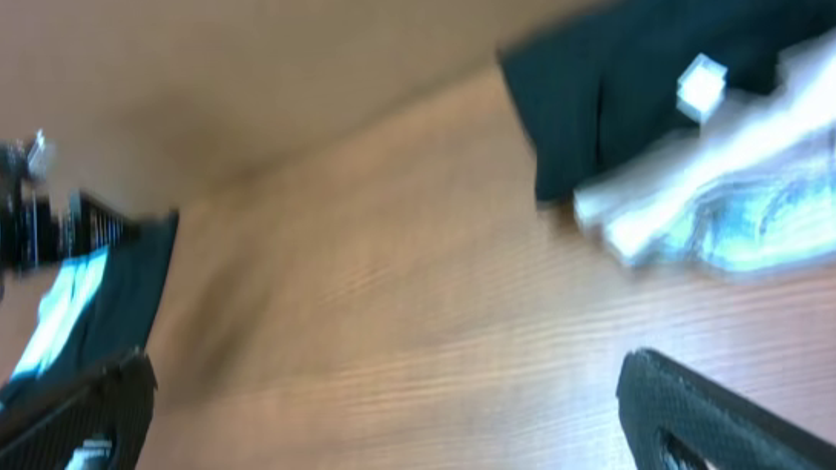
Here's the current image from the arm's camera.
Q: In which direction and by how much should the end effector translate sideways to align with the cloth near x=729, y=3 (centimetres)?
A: 27.0 to the right
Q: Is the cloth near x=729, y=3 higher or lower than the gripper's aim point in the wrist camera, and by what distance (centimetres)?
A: 4.4 up
